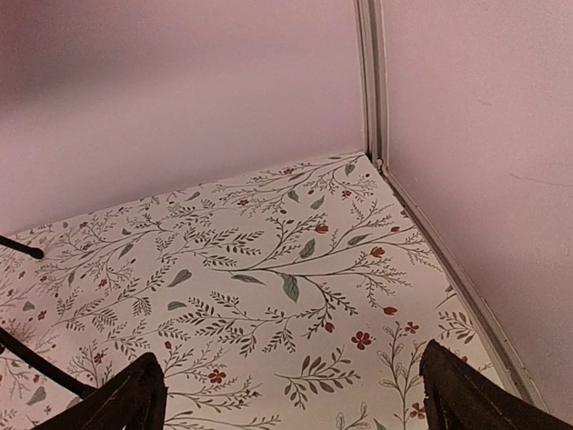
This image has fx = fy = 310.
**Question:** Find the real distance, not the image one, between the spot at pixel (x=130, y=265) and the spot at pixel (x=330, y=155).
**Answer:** They're about 0.355 metres apart.

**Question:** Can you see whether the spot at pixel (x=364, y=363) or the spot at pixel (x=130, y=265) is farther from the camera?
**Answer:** That's the spot at pixel (x=130, y=265).

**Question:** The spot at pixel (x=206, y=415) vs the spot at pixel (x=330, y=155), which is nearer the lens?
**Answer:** The spot at pixel (x=206, y=415) is nearer.

